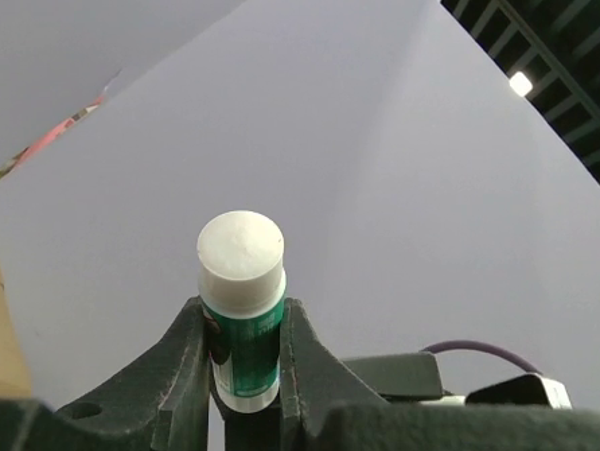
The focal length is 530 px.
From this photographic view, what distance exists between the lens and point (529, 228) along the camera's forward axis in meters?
0.829

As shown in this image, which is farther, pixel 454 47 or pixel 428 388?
pixel 454 47

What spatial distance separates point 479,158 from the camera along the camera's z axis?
0.848m

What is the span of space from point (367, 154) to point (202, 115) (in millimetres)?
282

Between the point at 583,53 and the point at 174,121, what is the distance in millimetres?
2093

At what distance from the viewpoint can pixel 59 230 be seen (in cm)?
87.1

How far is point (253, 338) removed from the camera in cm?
13.0

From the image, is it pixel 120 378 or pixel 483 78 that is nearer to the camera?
pixel 120 378

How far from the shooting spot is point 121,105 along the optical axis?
0.895 metres

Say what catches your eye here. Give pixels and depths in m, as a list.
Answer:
- green glue stick [241, 271]: 0.113 m

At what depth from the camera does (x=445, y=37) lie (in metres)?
0.878

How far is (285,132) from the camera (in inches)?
34.29

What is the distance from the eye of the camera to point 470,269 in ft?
2.710

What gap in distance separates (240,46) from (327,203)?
12.11 inches

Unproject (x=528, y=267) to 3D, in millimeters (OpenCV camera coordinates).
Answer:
(348, 64, 822)

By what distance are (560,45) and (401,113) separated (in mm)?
1918

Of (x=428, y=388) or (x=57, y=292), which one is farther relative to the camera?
(x=57, y=292)

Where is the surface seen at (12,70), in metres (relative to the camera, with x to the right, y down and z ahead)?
(-0.403, -0.217, 0.722)
